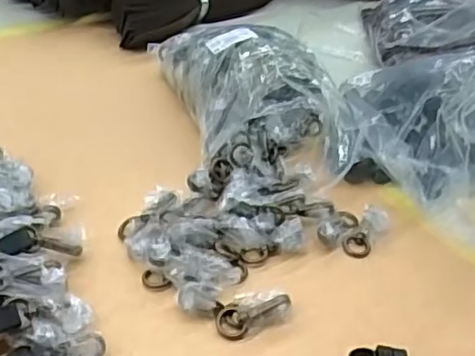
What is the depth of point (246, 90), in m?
0.602
